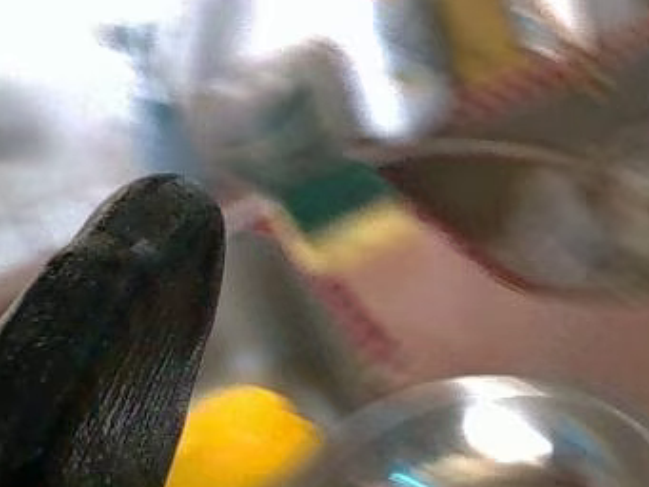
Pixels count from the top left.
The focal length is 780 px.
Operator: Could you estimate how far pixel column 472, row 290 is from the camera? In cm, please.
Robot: Its depth is about 38.5 cm.
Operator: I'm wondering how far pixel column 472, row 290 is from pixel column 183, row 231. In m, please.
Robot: ~0.308 m
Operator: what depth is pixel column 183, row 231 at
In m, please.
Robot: About 0.092 m.
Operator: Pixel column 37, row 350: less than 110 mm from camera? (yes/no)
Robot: yes
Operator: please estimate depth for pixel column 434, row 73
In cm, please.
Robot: 60.7 cm, roughly.
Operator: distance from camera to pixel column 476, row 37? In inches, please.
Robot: Roughly 25.8 in.
